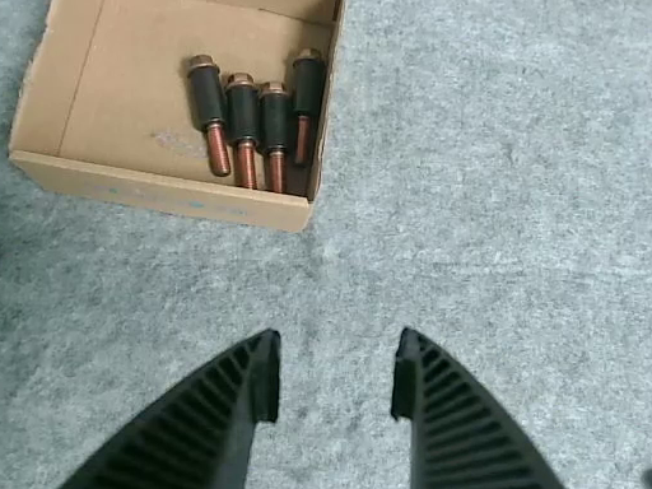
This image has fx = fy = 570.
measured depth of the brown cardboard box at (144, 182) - 29.2 cm
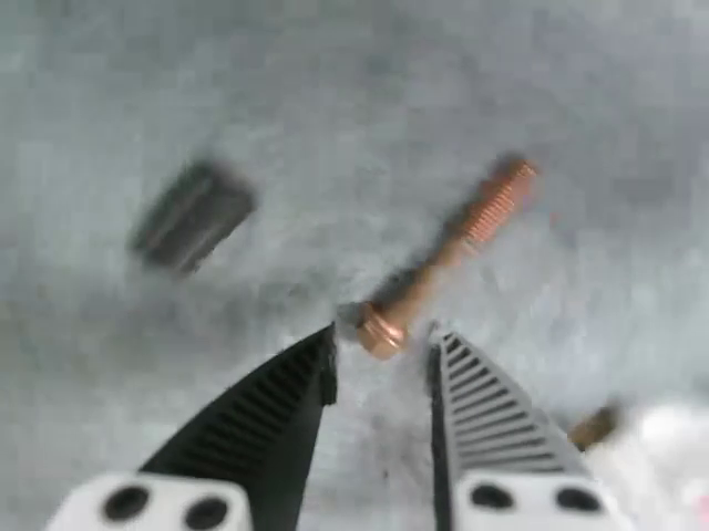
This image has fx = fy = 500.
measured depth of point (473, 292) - 16.7 cm
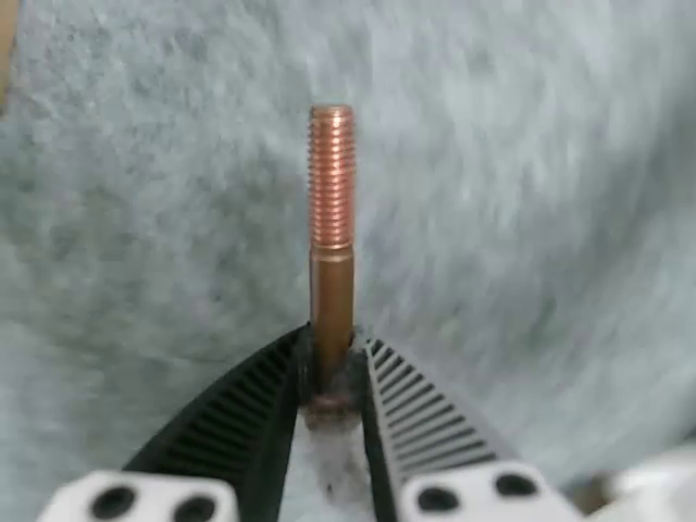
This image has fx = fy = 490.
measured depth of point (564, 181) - 16.7 cm
